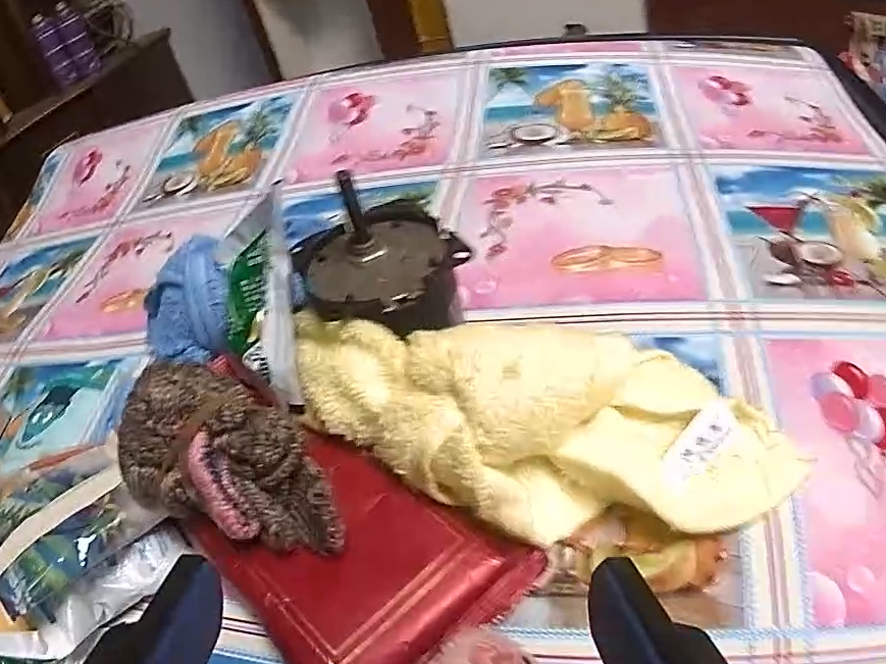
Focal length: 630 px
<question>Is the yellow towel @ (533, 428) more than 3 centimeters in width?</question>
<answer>yep</answer>
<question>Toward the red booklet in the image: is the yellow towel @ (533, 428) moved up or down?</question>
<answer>down</answer>
